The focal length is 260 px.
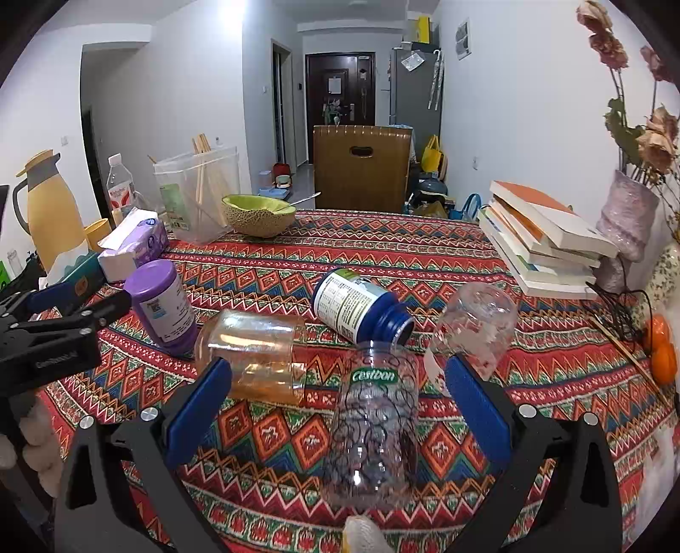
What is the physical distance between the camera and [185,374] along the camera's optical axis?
231 millimetres

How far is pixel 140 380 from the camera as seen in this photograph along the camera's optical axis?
0.215 m

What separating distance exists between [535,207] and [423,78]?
8.704 feet

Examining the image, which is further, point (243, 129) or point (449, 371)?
point (243, 129)

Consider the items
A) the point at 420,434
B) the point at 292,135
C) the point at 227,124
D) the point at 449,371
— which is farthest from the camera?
the point at 292,135

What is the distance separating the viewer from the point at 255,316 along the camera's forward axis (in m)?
0.200

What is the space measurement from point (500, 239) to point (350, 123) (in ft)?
14.281

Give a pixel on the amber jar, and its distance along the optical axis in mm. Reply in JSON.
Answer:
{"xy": [255, 353], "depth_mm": 178}

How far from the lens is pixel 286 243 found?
44.8 centimetres

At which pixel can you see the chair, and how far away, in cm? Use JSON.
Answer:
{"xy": [361, 166], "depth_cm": 95.2}

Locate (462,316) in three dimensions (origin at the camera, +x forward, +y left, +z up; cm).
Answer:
(17.9, -9.2, -2.6)

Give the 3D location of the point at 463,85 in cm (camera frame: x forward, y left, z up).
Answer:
(144.1, -98.3, 153.2)

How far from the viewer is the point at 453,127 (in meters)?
1.865

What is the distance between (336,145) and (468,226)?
2.168ft

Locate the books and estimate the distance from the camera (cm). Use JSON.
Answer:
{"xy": [540, 238], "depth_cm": 30.8}

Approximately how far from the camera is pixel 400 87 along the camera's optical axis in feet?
6.974

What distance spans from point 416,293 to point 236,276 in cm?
25.9

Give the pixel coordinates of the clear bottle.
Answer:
[374, 421]

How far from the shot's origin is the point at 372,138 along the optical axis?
911mm

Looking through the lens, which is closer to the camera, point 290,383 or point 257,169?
point 290,383

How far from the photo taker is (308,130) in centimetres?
405.2
